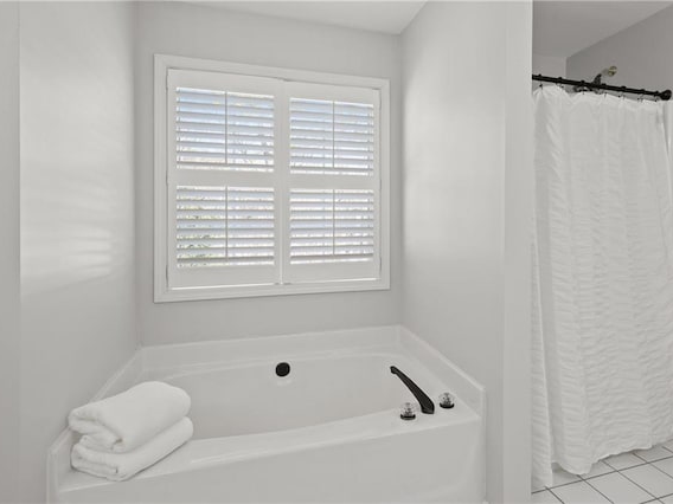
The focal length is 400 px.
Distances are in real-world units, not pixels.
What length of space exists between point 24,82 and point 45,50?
0.63ft

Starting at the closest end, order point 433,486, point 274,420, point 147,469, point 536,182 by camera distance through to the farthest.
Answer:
point 147,469
point 433,486
point 536,182
point 274,420

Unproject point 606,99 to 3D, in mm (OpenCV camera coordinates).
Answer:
(1315, -742, 1937)

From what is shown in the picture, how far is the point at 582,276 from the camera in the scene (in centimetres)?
189

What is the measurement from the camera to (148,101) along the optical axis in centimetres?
216

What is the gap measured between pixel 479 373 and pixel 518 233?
613mm

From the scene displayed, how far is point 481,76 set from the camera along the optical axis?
1653 millimetres

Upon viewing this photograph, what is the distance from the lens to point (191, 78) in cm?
221

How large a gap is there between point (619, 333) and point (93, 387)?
239 centimetres

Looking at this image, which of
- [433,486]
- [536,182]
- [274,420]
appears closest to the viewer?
[433,486]

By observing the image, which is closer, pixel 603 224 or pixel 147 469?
pixel 147 469

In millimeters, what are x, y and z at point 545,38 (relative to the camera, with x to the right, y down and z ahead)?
(1406, -1437, 2676)

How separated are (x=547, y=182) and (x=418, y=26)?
1.16m

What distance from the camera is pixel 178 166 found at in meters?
2.21

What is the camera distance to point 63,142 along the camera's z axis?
4.23 ft

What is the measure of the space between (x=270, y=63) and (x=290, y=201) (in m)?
0.80

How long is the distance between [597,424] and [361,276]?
1434mm

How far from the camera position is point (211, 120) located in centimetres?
225

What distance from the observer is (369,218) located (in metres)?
2.51

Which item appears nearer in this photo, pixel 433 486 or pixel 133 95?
pixel 433 486

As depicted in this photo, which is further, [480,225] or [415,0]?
[415,0]

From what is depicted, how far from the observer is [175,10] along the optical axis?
2.18 metres

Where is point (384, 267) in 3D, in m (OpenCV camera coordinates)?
(0.30, 0.10, 2.53)
